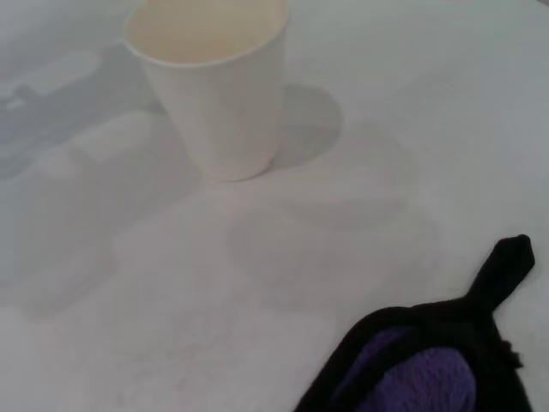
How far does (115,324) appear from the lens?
0.25 m

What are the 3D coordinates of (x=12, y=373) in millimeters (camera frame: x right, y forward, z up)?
(-120, 235, -75)

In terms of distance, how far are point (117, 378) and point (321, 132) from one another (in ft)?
0.58

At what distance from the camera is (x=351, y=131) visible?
0.32m

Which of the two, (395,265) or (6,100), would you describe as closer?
(395,265)

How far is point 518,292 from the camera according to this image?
0.785ft

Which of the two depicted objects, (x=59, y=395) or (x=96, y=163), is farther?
(x=96, y=163)

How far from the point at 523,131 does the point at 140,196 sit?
0.737ft

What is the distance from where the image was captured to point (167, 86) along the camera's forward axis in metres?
0.23

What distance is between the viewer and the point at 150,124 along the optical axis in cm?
33.4

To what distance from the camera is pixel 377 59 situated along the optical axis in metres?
0.36

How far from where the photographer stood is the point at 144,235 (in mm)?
278

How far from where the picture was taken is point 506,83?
332mm

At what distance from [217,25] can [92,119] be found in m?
0.13

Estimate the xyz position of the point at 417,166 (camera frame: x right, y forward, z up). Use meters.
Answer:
(0.077, 0.294, 0.023)

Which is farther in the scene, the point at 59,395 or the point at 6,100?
the point at 6,100

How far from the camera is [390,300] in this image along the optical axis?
0.798ft

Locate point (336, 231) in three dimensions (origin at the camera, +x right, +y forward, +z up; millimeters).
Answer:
(29, 270, -13)

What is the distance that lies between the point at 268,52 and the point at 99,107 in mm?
168

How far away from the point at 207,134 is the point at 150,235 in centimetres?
6.4

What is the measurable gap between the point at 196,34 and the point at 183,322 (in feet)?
0.46
